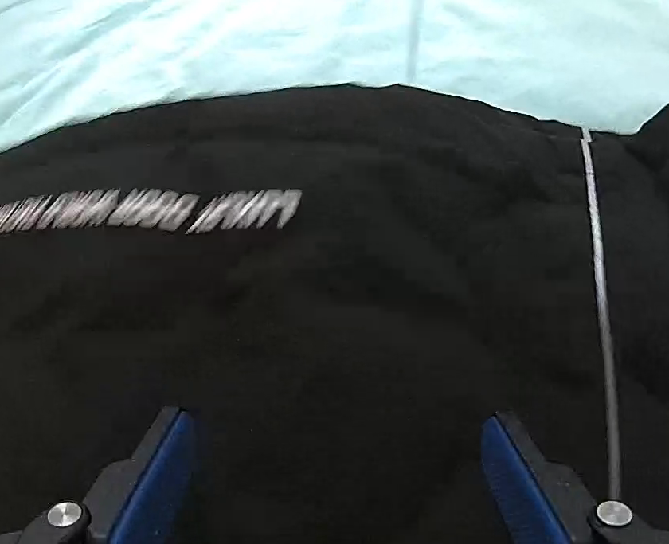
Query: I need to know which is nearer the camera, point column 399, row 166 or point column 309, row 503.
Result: Point column 309, row 503
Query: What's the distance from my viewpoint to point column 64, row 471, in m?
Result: About 0.181 meters
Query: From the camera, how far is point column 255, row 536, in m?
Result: About 0.157 meters
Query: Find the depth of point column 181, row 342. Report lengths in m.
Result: About 0.201 meters
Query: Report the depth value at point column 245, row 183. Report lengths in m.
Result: About 0.221 meters
